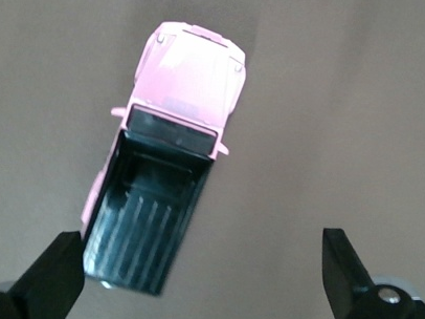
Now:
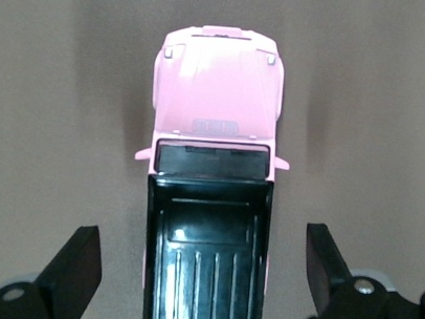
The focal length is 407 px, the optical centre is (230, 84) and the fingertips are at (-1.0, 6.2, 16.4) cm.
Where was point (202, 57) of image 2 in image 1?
[186, 50]
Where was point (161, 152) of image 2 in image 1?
[133, 114]
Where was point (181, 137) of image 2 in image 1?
[152, 107]
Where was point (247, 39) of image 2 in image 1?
[224, 46]
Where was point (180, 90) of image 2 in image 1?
[161, 70]
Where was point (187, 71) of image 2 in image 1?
[171, 57]
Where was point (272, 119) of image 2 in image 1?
[226, 112]
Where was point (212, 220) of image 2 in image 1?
[159, 176]
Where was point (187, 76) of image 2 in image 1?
[170, 61]
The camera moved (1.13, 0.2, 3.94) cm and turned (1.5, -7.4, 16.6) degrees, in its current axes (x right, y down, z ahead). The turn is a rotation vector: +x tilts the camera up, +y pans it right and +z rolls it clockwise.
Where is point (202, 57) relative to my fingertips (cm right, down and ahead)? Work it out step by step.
Same point in image 1: (186, 50)
Lens distortion: small
Without the rotation = (186, 50) rotated by (-1.5, 7.4, -16.6) degrees = (232, 67)
Shift in x = 232 - 202 = 30 px
Pixels from centre = 232 - 230 = 2 px
Depth = (focal length × move right - pixels from centre × move ahead) / shift = (407 × 1.13 - 2 × 3.94) / 30 = (459.91 - 7.88) / 30 = 452.03 / 30 = 15.1 cm
Right of the camera = (x - centre x) × depth / focal length = (202 - 230) × 15.1 / 407 = -1.0 cm
Down from the camera = (y - centre y) × depth / focal length = (57 - 84) × 15.1 / 407 = -1.0 cm
Offset = (right, down, depth) - fingertips = (-1.0, -1.0, 15.1) - (-1.0, 6.2, 16.4) = (0.0, -7.2, -1.3) cm
Between the fingers? no
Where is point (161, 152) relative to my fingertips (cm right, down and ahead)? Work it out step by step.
Same point in image 1: (133, 114)
Lens distortion: small
Without the rotation = (133, 114) rotated by (-1.5, 7.4, -16.6) degrees = (200, 142)
Shift in x = 200 - 161 = 39 px
Pixels from centre = 200 - 230 = -30 px
Depth = (focal length × move right - pixels from centre × move ahead) / shift = (407 × 1.13 - (-30) × 3.94) / 39 = (459.91 - (-118.2)) / 39 = 578.11 / 39 = 14.8 cm
Right of the camera = (x - centre x) × depth / focal length = (161 - 230) × 14.8 / 407 = -2.5 cm
Down from the camera = (y - centre y) × depth / focal length = (152 - 84) × 14.8 / 407 = 2.5 cm
Offset = (right, down, depth) - fingertips = (-2.5, 2.5, 14.8) - (-1.0, 6.2, 16.4) = (-1.5, -3.7, -1.6) cm
Between the fingers? no
